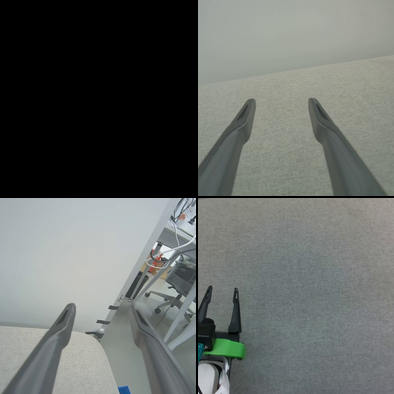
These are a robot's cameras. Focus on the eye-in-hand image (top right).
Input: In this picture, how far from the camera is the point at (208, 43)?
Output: Its depth is about 41 centimeters.
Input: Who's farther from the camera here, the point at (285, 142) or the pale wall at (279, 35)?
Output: It would be the pale wall at (279, 35).
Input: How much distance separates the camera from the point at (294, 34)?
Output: Somewhere near 44 centimeters.
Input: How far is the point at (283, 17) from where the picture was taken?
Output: Looks like 40 centimeters.
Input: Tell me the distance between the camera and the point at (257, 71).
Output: Depth: 50 centimeters.
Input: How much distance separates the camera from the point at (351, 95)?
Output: About 24 centimeters.
